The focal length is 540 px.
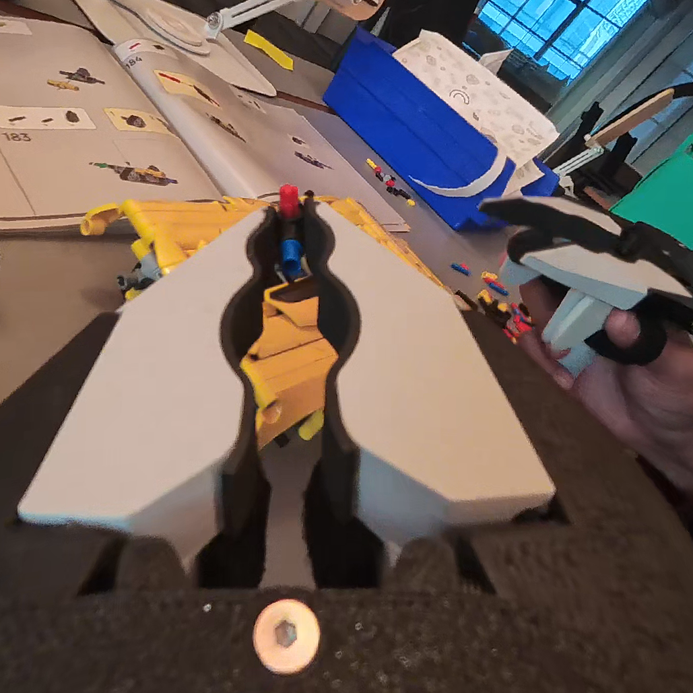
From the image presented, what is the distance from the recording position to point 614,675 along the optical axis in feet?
0.181

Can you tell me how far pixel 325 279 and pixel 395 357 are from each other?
0.087ft

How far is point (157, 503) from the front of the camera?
0.219 feet

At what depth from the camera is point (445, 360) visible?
0.088 m

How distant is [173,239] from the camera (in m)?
0.206

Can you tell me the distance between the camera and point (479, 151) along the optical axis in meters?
0.588

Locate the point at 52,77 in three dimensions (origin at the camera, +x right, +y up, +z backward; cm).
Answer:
(-17.8, 16.4, -29.3)

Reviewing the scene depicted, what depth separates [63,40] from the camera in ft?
1.047

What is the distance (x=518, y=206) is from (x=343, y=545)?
19.2 centimetres

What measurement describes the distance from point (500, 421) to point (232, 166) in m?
0.306

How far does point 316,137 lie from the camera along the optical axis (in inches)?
22.18

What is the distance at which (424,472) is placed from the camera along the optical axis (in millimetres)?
73

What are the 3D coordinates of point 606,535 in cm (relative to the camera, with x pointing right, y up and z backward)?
(2.9, -2.0, -6.9)

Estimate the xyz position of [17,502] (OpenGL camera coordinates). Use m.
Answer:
(-0.040, -0.018, -0.066)

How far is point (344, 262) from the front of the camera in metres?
0.108
